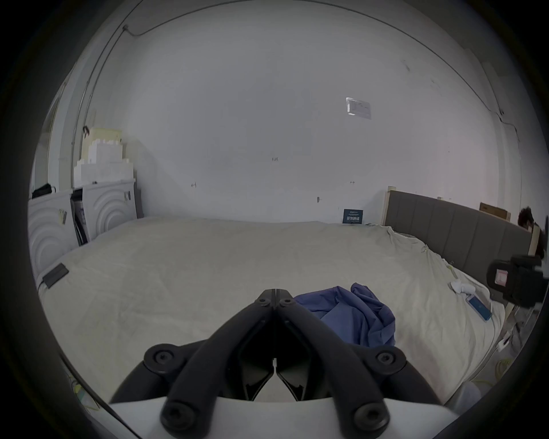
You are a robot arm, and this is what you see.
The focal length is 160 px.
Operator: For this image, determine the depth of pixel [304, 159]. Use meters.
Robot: Looks like 1.110 m.
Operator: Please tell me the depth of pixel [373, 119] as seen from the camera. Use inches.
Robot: The depth is 39.4 in.
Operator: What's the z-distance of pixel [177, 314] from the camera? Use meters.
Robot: 0.305 m or so.
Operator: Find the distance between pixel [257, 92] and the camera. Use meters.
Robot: It's roughly 0.975 m from the lens.
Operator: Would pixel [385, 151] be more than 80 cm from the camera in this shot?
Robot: Yes.
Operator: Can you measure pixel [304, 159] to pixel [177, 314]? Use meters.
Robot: Straight line: 1.137 m.
